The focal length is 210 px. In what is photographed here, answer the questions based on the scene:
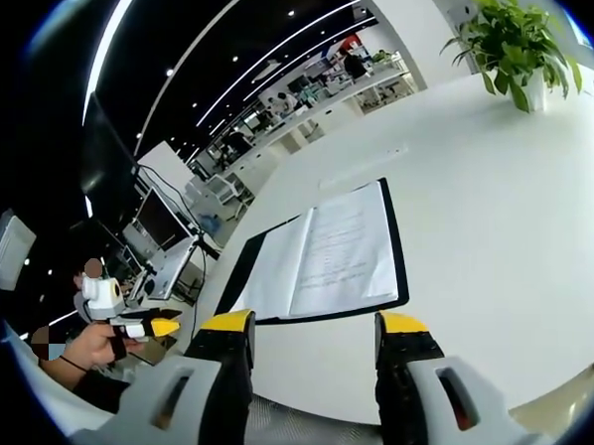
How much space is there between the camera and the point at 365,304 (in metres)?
0.262

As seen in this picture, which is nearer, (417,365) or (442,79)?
(417,365)

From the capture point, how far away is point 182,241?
2.363 feet

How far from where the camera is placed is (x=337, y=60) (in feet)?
12.702

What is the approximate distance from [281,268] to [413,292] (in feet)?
0.948

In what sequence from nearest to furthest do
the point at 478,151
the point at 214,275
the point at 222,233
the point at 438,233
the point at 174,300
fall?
1. the point at 438,233
2. the point at 478,151
3. the point at 214,275
4. the point at 174,300
5. the point at 222,233

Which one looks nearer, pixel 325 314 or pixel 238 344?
pixel 238 344

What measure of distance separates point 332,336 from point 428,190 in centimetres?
30.8

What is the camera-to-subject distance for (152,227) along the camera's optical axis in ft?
2.486

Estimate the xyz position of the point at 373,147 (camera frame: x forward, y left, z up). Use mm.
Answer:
(621, -248, 246)

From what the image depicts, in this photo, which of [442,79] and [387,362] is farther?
[442,79]

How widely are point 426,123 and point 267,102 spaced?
557.5 cm

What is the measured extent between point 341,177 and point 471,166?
1.229ft

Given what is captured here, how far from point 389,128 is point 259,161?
2.348 meters

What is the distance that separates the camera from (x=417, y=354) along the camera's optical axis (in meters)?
0.061

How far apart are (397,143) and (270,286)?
52.4 cm

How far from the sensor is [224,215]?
3809mm

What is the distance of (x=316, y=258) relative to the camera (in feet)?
1.298

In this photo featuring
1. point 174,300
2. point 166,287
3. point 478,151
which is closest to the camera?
point 478,151

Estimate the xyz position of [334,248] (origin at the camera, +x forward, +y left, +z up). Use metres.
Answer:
(0.384, -0.069, -0.049)

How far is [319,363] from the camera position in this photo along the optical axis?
0.795 feet

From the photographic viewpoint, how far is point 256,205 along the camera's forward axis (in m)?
0.946

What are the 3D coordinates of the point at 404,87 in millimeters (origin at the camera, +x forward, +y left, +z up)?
(3019, -2012, 2602)
